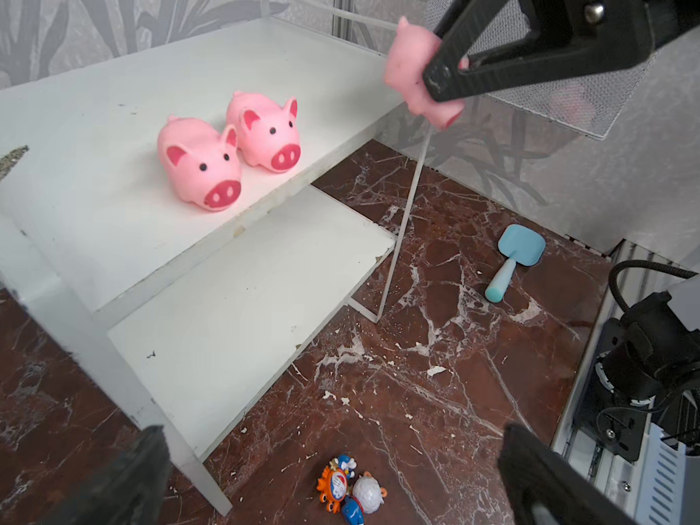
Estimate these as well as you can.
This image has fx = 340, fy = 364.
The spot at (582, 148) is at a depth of 25.8 in.
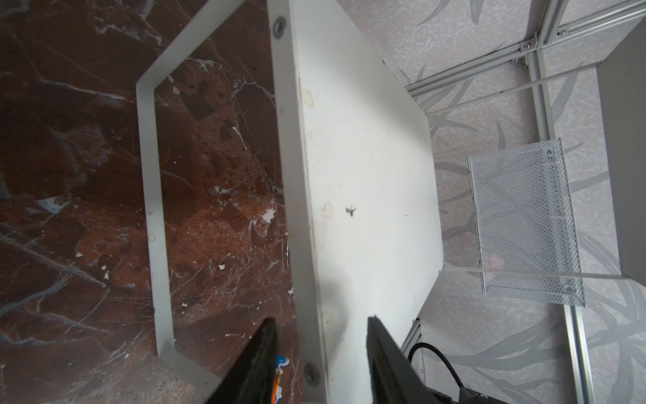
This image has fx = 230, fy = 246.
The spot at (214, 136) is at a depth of 9.1 in.
